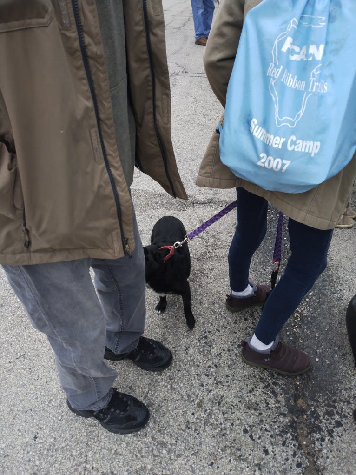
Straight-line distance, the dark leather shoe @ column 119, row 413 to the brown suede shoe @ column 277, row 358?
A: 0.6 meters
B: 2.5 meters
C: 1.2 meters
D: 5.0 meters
A
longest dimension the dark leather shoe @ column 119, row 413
0.3 meters.
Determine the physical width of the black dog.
0.2 meters.
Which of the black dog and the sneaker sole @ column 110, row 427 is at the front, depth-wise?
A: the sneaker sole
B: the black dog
A
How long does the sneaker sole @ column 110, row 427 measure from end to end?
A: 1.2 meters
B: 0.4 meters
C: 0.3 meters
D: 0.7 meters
C
